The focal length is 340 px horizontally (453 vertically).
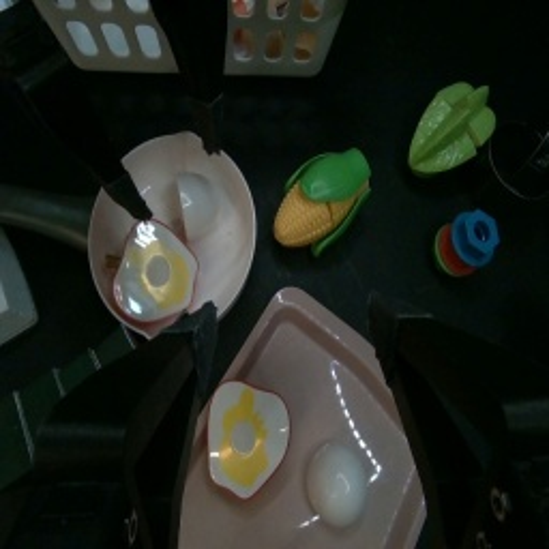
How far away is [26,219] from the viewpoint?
0.906 ft

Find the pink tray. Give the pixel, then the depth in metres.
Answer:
(344, 378), 0.285 metres

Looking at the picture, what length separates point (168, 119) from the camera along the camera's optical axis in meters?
0.331

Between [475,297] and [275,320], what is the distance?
185 mm

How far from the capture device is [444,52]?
1.227 ft

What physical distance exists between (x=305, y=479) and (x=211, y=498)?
74mm

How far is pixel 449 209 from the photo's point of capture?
325 mm

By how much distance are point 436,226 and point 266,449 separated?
0.221m

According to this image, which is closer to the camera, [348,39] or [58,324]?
[58,324]

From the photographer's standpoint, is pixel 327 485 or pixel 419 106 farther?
pixel 419 106

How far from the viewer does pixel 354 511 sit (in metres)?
0.246

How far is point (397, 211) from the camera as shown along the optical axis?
12.66 inches

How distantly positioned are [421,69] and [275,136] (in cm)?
17.6

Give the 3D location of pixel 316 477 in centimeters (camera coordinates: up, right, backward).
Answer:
(-11.4, 3.2, -25.2)

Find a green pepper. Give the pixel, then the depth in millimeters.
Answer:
[453, 125], 295 millimeters

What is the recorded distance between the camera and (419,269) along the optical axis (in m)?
0.310

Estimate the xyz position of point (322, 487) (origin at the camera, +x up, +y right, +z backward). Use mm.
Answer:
(-117, 36, -247)

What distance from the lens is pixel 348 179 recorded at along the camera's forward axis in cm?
28.0
